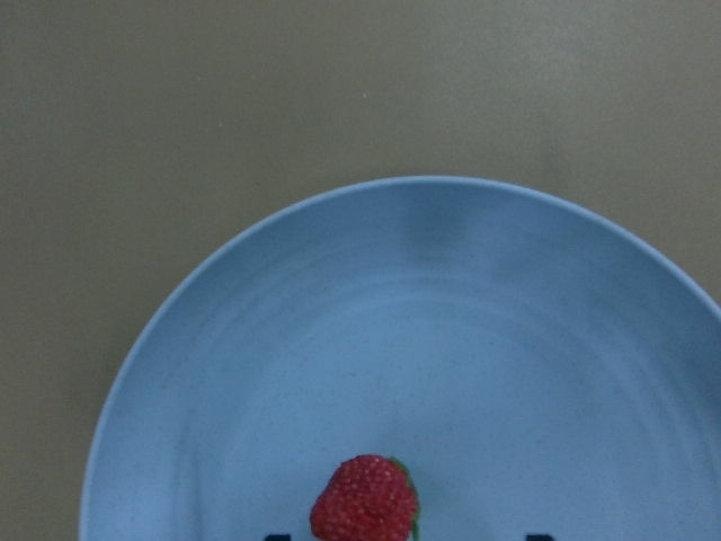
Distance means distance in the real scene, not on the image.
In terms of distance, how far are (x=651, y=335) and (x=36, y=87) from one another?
0.263m

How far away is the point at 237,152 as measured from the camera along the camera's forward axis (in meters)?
0.212

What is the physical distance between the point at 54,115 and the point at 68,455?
14.1 cm

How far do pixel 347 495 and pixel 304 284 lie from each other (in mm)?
73

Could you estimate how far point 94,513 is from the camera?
168 mm

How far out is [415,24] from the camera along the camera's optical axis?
0.695 ft

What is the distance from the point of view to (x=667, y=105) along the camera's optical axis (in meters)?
0.197

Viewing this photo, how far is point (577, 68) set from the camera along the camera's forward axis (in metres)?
0.203

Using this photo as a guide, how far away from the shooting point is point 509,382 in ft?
0.609

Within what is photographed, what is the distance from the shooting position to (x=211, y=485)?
0.618 feet

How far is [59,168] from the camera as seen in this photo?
0.219 metres

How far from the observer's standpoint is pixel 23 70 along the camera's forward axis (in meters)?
0.227

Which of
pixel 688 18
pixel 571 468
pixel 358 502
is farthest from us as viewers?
pixel 688 18

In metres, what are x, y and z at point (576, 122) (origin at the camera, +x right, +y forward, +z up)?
(0.082, 0.200, 0.056)

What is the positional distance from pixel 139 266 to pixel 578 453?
0.588 ft

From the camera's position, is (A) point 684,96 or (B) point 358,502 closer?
(B) point 358,502

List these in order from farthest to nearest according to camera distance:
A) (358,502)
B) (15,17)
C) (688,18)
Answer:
(15,17) → (688,18) → (358,502)

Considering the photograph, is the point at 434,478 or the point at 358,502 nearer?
the point at 358,502

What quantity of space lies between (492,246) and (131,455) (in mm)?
144

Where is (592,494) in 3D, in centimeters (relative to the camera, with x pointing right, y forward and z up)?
(7.9, 17.8, -7.7)

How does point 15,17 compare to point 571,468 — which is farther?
point 15,17

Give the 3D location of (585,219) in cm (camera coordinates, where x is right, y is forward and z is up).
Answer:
(7.0, 16.4, 1.6)

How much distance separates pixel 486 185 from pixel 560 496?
0.360ft
